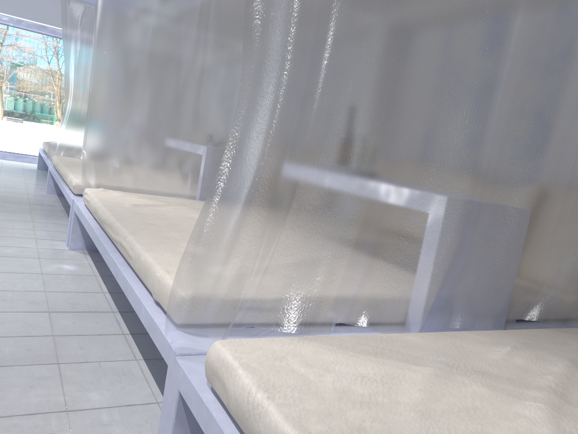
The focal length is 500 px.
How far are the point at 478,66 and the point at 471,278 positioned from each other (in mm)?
656

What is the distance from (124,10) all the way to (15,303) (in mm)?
1816

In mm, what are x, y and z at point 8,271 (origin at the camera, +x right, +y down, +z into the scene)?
(-1360, 264, 2430)

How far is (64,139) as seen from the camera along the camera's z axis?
16.2ft

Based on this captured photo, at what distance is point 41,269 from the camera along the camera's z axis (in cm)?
255

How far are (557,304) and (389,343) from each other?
973mm

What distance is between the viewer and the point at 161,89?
124 inches

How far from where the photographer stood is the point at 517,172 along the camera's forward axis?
1610 mm

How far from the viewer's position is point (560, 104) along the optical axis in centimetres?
158

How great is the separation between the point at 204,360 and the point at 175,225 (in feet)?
3.72

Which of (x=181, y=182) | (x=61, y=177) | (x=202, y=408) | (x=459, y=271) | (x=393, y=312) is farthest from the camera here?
(x=61, y=177)

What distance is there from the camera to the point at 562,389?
102cm

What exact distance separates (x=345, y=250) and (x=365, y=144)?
27 centimetres

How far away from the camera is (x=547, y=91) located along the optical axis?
158cm

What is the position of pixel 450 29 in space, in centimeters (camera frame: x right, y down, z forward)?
(43, -50, 134)

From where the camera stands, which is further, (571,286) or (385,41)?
(571,286)

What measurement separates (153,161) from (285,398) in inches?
104

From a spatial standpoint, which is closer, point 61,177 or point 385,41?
point 385,41

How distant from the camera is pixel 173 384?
112 centimetres

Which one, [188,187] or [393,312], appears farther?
[188,187]

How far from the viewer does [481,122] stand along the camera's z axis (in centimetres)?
140

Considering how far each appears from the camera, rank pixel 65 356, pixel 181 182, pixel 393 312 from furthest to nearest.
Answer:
pixel 181 182
pixel 65 356
pixel 393 312

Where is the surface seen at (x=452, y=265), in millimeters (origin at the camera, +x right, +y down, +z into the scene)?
(479, 141, 1467)
